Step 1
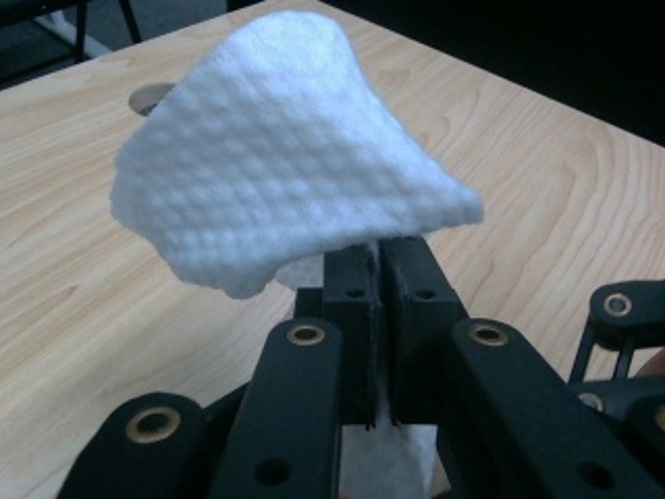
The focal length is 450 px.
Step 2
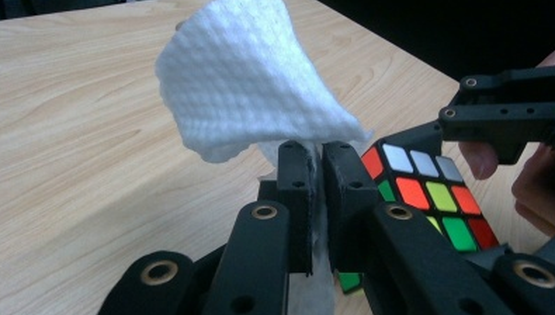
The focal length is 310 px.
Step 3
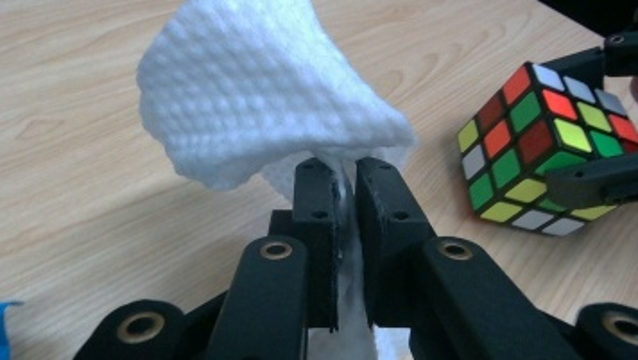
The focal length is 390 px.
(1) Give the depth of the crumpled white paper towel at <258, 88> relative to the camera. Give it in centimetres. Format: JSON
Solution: {"value_cm": 9.9}
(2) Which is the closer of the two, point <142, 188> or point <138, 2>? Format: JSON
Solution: {"value": "point <142, 188>"}
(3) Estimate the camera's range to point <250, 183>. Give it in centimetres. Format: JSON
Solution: {"value_cm": 19.2}
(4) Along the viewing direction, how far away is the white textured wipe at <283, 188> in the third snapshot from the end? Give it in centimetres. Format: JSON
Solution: {"value_cm": 9.6}
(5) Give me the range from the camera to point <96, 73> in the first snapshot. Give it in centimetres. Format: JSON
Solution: {"value_cm": 35.0}
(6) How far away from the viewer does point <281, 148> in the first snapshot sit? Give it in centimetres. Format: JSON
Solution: {"value_cm": 9.3}
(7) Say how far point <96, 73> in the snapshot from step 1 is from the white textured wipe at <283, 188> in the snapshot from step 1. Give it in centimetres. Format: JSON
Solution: {"value_cm": 33.3}
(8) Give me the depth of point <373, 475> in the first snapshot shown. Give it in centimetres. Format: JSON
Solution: {"value_cm": 8.8}
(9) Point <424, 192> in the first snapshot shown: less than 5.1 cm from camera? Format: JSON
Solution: {"value": false}
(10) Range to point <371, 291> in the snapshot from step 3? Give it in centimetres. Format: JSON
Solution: {"value_cm": 8.3}
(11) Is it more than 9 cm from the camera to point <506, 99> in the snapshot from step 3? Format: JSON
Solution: {"value": true}
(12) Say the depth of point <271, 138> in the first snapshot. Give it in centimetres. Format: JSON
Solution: {"value_cm": 9.3}
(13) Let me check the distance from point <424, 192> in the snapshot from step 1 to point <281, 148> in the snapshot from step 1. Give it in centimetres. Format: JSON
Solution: {"value_cm": 3.1}
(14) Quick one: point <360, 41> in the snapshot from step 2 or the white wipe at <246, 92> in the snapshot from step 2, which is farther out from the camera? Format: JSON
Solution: {"value": "point <360, 41> in the snapshot from step 2"}
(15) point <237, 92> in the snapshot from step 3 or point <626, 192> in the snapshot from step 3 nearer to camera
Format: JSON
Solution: {"value": "point <237, 92> in the snapshot from step 3"}
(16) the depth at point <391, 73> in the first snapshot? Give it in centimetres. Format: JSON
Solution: {"value_cm": 40.2}
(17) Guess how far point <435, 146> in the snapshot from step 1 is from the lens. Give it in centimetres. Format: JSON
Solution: {"value_cm": 33.6}
